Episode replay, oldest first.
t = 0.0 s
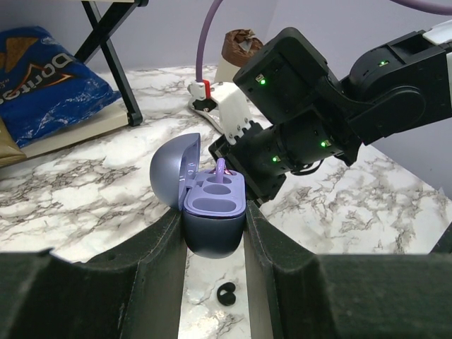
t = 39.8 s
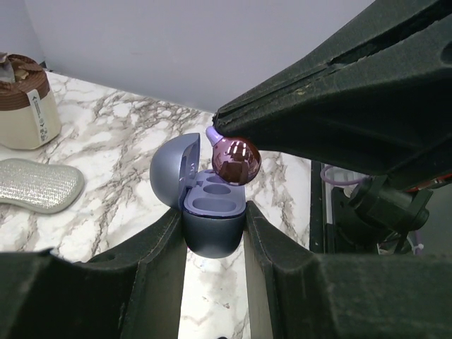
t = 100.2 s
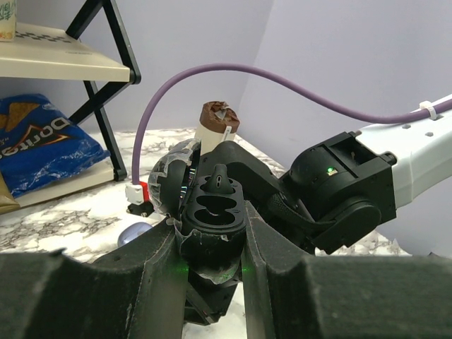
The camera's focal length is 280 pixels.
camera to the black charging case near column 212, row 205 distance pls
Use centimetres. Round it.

12

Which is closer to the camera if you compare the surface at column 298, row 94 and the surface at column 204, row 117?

surface at column 204, row 117

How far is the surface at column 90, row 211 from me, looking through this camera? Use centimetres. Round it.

48

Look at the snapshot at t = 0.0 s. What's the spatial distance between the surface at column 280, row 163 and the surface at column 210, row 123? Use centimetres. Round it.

32

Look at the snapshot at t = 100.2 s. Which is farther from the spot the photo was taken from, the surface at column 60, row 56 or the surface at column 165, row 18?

surface at column 165, row 18

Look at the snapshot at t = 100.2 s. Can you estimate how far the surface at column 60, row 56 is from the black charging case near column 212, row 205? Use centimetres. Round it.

43

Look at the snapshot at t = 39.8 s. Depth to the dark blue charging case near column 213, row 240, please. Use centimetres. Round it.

11

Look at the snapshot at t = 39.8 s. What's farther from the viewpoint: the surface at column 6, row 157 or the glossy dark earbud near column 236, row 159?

surface at column 6, row 157

